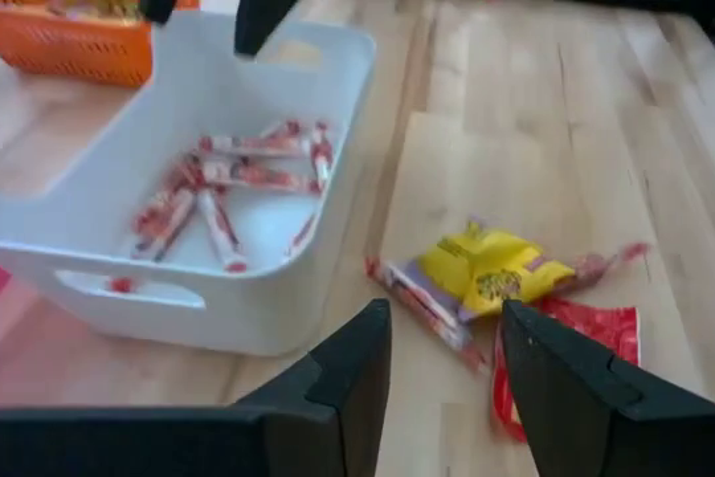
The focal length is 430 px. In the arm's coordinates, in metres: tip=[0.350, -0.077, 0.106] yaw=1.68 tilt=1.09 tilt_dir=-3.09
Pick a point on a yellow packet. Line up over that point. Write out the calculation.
Yellow packet: at (491, 270)
Spot straight below the gripper: (408, 450)
Offset right in the image ≈ 0.042 m
Offset up in the image ≈ 0.084 m
Image right, in the arm's axes = (cos(yaw), sin(yaw)) = (cos(1.68), sin(1.68)) = (-0.109, 0.994)
Image up, in the arm's axes = (-sin(yaw), cos(yaw)) = (-0.994, -0.109)
Move = offset right × image right + offset up × image up = 0.042 × (-0.109, 0.994) + 0.084 × (-0.994, -0.109) = (-0.088, 0.033) m
New position = tip + move = (0.350, -0.077) + (-0.088, 0.033) = (0.262, -0.044) m
Length of the move = √((-0.088)² + 0.033²) = 0.094 m
Lined up before moving (within 0.02 m)? 0.094 ≥ 0.02, so no
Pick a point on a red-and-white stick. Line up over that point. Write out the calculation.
Red-and-white stick: at (419, 304)
Spot straight below the gripper: (408, 450)
Offset right in the image ≈ 0.005 m
Offset up in the image ≈ 0.070 m
Image right, in the arm's axes = (cos(yaw), sin(yaw)) = (cos(1.68), sin(1.68)) = (-0.109, 0.994)
Image up, in the arm's axes = (-sin(yaw), cos(yaw)) = (-0.994, -0.109)
Move = offset right × image right + offset up × image up = 0.005 × (-0.109, 0.994) + 0.070 × (-0.994, -0.109) = (-0.070, -0.003) m
New position = tip + move = (0.350, -0.077) + (-0.070, -0.003) = (0.280, -0.080) m
Length of the move = √((-0.070)² + (-0.003)²) = 0.070 m
Lined up before moving (within 0.02 m)? 0.070 ≥ 0.02, so no
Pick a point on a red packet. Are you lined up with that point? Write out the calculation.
Red packet: at (607, 326)
Spot straight below the gripper: (408, 450)
Offset right in the image ≈ 0.105 m
Offset up in the image ≈ 0.061 m
Image right, in the arm's axes = (cos(yaw), sin(yaw)) = (cos(1.68), sin(1.68)) = (-0.109, 0.994)
Image up, in the arm's axes = (-sin(yaw), cos(yaw)) = (-0.994, -0.109)
Move = offset right × image right + offset up × image up = 0.105 × (-0.109, 0.994) + 0.061 × (-0.994, -0.109) = (-0.072, 0.098) m
New position = tip + move = (0.350, -0.077) + (-0.072, 0.098) = (0.278, 0.021) m
Length of the move = √((-0.072)² + 0.098²) = 0.122 m
Lined up (within 0.02 m)? 0.122 ≥ 0.02, so no
